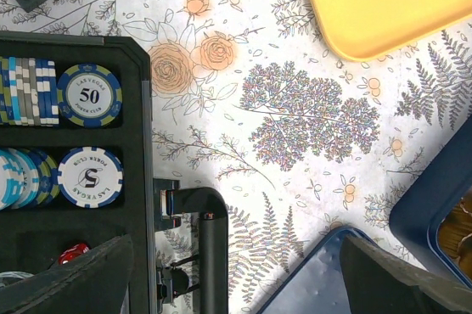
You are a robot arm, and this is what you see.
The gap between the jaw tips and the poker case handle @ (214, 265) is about 15 centimetres.
